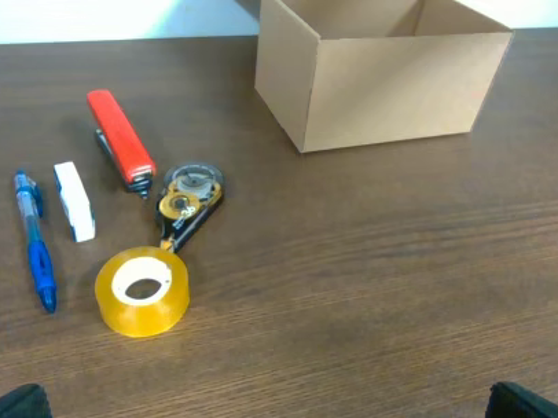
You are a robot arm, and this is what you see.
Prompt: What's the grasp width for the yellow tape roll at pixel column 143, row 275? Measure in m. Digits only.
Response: 0.051

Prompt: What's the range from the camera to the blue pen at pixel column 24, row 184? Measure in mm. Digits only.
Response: 326

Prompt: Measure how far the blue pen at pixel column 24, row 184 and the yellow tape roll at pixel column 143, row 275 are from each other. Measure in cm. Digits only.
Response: 13.2

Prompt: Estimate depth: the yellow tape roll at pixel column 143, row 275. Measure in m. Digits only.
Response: 0.274

